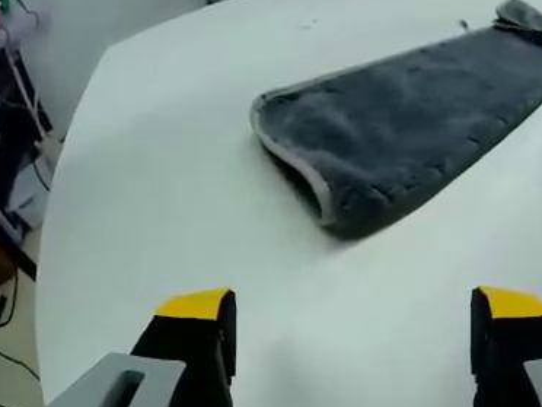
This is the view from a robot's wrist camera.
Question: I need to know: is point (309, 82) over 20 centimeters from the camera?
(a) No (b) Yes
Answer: b

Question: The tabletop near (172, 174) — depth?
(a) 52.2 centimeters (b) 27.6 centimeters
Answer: b

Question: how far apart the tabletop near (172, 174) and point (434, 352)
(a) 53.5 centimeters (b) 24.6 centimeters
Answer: b

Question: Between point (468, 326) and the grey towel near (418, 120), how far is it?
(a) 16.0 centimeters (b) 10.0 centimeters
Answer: a

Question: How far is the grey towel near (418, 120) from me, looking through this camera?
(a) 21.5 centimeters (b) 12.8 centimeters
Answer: a

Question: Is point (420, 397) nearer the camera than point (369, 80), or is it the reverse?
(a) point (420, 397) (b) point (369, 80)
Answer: a

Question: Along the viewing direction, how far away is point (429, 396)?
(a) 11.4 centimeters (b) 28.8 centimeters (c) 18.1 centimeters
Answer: a

